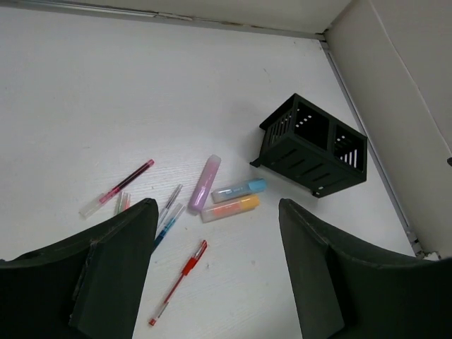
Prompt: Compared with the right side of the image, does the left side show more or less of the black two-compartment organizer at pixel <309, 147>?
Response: less

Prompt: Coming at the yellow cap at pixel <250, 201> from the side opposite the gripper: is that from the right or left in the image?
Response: right

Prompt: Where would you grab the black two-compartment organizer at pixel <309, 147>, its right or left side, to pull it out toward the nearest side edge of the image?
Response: right

